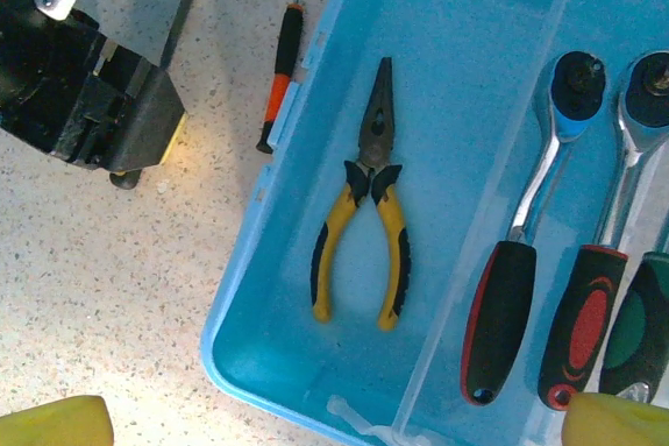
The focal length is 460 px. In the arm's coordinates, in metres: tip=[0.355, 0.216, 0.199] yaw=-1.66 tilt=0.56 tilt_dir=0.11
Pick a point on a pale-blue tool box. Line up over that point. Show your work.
Pale-blue tool box: at (470, 34)
Where the gripper would land: (371, 334)
Offset right in the image ~ 0.063 m
Offset up in the image ~ 0.179 m
Image right, in the arm's axes = (cos(yaw), sin(yaw)) = (cos(-1.66), sin(-1.66)) = (-0.089, -0.996)
Image up, in the arm's axes = (-sin(yaw), cos(yaw)) = (0.996, -0.089)
Move = offset right * image right + offset up * image up = 0.063 * (-0.089, -0.996) + 0.179 * (0.996, -0.089) = (0.173, -0.079) m
New position = tip + move = (0.355, 0.216) + (0.173, -0.079) = (0.528, 0.137) m
Length of the move = sqrt(0.173**2 + (-0.079)**2) = 0.190 m
Already lined up (within 0.02 m)? 0.190 >= 0.02, so no
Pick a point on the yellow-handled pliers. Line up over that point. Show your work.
Yellow-handled pliers: at (371, 174)
Where the gripper would land: (371, 334)
Offset right in the image ~ 0.002 m
Offset up in the image ~ 0.095 m
Image right, in the arm's axes = (cos(yaw), sin(yaw)) = (cos(-1.66), sin(-1.66)) = (-0.089, -0.996)
Image up, in the arm's axes = (-sin(yaw), cos(yaw)) = (0.996, -0.089)
Move = offset right * image right + offset up * image up = 0.002 * (-0.089, -0.996) + 0.095 * (0.996, -0.089) = (0.094, -0.010) m
New position = tip + move = (0.355, 0.216) + (0.094, -0.010) = (0.449, 0.206) m
Length of the move = sqrt(0.094**2 + (-0.010)**2) = 0.095 m
Already lined up (within 0.02 m)? 0.095 >= 0.02, so no
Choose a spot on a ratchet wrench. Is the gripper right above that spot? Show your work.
Ratchet wrench: at (650, 105)
Where the gripper would land: (371, 334)
Offset right in the image ~ 0.116 m
Offset up in the image ~ 0.098 m
Image right, in the arm's axes = (cos(yaw), sin(yaw)) = (cos(-1.66), sin(-1.66)) = (-0.089, -0.996)
Image up, in the arm's axes = (-sin(yaw), cos(yaw)) = (0.996, -0.089)
Move = offset right * image right + offset up * image up = 0.116 * (-0.089, -0.996) + 0.098 * (0.996, -0.089) = (0.087, -0.124) m
New position = tip + move = (0.355, 0.216) + (0.087, -0.124) = (0.442, 0.092) m
Length of the move = sqrt(0.087**2 + (-0.124)**2) = 0.151 m
Lined up (within 0.02 m)? 0.151 >= 0.02, so no
